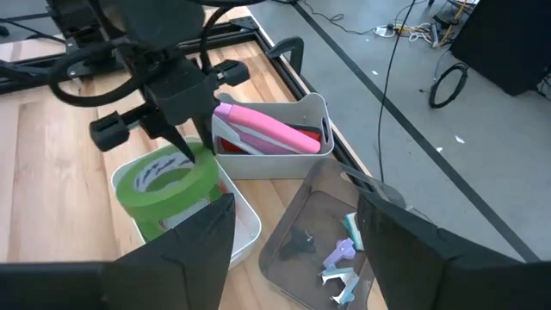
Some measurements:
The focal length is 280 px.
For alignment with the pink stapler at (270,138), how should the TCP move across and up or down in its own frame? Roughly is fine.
left by 16mm and down by 68mm
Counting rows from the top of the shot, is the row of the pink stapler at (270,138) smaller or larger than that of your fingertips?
smaller
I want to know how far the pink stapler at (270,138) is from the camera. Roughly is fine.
about 425mm
